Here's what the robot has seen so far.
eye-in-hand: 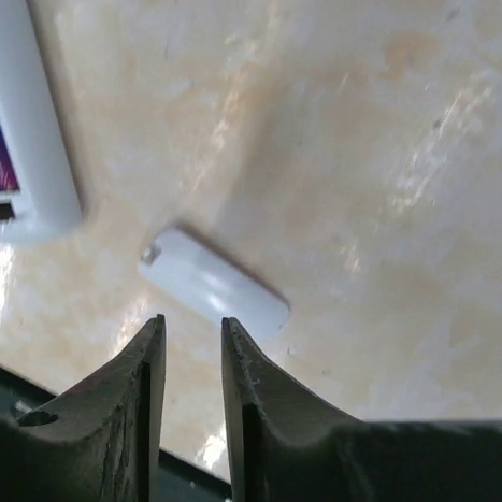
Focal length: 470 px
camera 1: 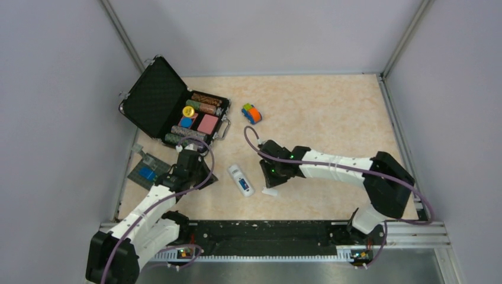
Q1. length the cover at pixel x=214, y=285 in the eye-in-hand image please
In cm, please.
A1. 6.4cm

